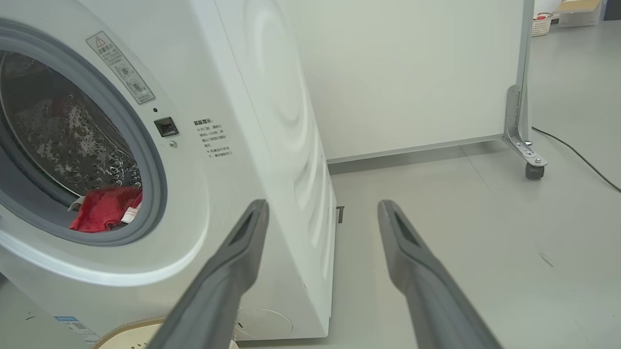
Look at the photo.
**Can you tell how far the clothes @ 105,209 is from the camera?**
It's roughly 45.9 cm from the lens.

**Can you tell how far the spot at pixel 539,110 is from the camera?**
It's roughly 113.7 cm from the lens.

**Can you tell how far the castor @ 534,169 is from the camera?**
It's roughly 73.9 cm from the lens.

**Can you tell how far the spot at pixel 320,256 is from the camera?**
It's roughly 52.8 cm from the lens.

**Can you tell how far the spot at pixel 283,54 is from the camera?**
It's roughly 52.8 cm from the lens.

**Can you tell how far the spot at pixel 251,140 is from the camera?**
It's roughly 31.9 cm from the lens.

